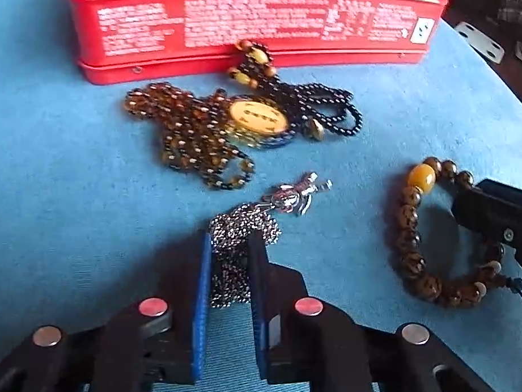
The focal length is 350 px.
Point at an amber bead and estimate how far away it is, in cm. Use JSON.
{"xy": [422, 177], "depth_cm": 14.6}
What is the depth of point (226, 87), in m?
0.188
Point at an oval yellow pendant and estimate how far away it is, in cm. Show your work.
Location: (252, 116)
Edge pixels: (229, 106), (287, 129)
Size in pixels = √((287 - 229)² + (129 - 106)²) = 62 px
Real size ≈ 3.0 cm
Depth = focal length × real size / size in pixels = 350 × 3.0 / 62 = 16.9 cm
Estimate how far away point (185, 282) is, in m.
0.089
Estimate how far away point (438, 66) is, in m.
0.232
